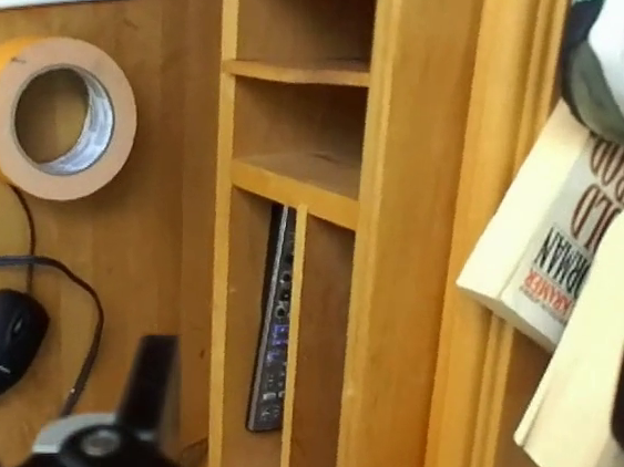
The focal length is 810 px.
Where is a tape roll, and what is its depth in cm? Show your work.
Pixel: (61, 180)
Edge pixels: (49, 37), (49, 199)
Apparent size = 199 − 37 = 162 px
True size ≈ 11.7 cm
Distance from the camera = focal length × true size ÷ apparent size = 810 × 11.7 ÷ 162 = 58.5 cm
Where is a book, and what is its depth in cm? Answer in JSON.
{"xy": [587, 175], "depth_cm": 30.8}
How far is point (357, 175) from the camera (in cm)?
52.0
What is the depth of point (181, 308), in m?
0.76
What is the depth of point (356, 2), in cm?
57.5
